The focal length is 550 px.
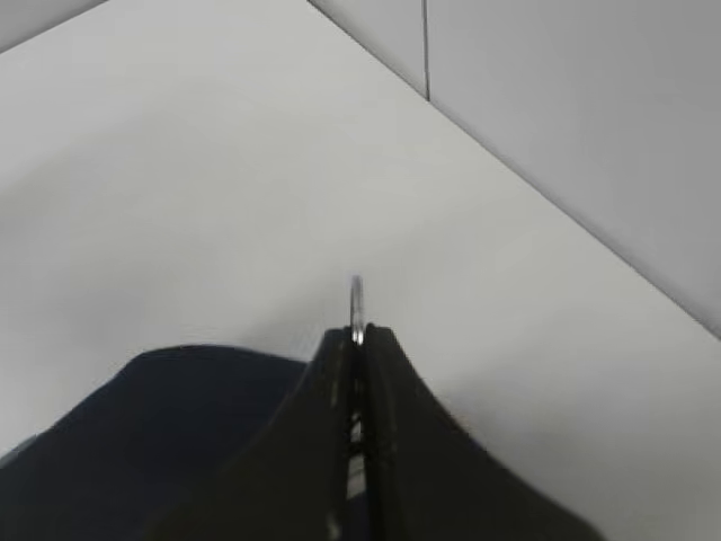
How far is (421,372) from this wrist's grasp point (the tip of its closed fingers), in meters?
0.236

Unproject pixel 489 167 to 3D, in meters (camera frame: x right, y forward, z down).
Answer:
(0.100, 0.436, -0.065)

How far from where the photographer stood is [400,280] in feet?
1.278

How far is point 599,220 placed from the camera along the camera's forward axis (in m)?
0.379

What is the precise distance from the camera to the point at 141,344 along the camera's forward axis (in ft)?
1.297

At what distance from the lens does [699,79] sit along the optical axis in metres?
0.266

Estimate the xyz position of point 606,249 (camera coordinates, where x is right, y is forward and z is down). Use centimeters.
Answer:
(16.5, 37.7, 0.0)

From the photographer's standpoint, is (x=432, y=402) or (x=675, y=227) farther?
(x=675, y=227)

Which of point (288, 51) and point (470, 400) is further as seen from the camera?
point (288, 51)

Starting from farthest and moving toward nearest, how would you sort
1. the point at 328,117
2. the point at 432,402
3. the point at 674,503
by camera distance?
the point at 328,117 → the point at 674,503 → the point at 432,402

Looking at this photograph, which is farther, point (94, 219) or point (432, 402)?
point (94, 219)

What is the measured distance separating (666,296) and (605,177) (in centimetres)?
8.4

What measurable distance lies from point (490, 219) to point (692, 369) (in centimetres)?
15.8

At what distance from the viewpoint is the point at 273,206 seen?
449mm

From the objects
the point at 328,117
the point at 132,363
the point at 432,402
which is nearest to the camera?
the point at 432,402

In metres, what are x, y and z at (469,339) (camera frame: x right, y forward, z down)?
(0.068, 0.356, 0.058)

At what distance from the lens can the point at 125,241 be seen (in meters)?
0.453

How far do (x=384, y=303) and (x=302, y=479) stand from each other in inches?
12.40

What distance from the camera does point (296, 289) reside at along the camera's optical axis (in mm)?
400

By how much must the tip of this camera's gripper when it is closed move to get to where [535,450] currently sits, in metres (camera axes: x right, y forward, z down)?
(0.097, 0.189, 0.086)

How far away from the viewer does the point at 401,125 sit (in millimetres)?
479

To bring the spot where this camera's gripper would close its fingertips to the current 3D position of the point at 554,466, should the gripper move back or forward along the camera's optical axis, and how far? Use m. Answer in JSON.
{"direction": "forward", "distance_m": 0.183}

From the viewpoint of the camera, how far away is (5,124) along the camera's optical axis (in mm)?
572

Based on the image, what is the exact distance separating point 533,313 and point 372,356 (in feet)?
0.920

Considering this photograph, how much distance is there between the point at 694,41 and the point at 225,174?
0.352 metres

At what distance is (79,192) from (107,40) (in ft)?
0.772

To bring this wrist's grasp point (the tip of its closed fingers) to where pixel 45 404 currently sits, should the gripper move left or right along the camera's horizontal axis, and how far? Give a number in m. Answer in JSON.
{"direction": "left", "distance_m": 0.215}
